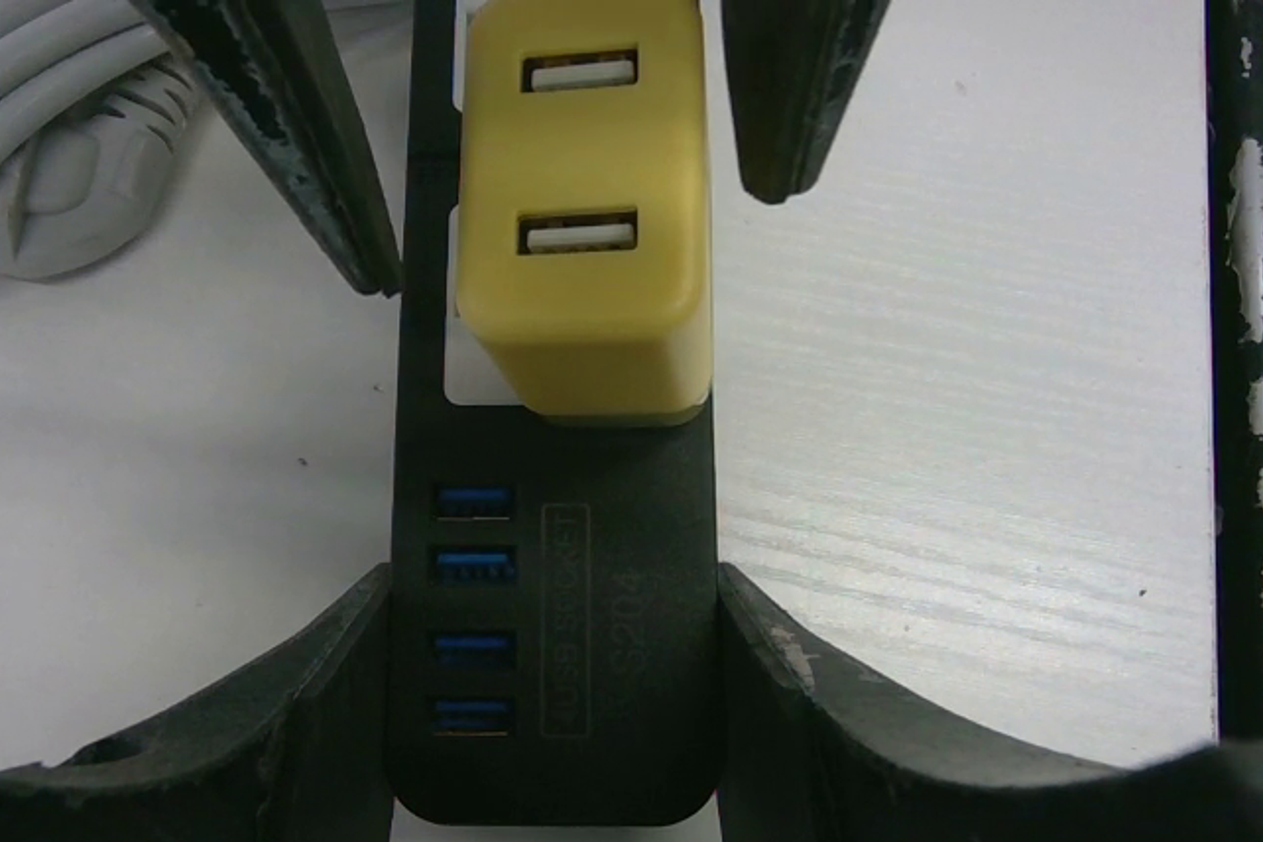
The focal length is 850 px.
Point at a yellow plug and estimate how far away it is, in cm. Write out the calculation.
Position in the image: (579, 296)
Opposite edges: (459, 211), (709, 211)
Size in pixels = 709 - 459 = 250 px
Actual size ≈ 2.6 cm
Depth = focal length · actual size / size in pixels = 850 · 2.6 / 250 = 8.8 cm
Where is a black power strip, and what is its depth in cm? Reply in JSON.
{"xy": [648, 492], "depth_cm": 12.6}
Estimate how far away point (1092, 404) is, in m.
0.164
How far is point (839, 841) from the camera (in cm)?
7.6
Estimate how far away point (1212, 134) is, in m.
0.181
